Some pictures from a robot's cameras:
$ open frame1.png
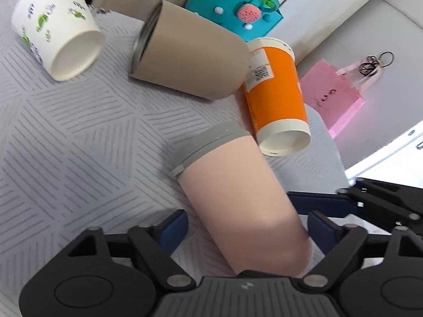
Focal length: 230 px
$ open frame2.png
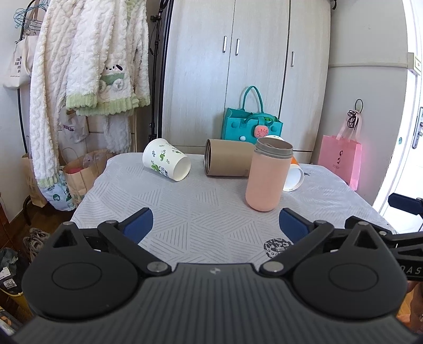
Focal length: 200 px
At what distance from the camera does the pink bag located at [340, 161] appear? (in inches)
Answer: 36.5 inches
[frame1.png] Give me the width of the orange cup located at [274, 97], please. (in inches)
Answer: 2.5 inches
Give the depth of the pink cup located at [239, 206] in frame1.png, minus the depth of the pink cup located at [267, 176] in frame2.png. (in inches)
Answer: -6.0 inches
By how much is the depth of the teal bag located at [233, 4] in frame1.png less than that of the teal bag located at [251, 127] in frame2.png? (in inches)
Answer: 12.6 inches
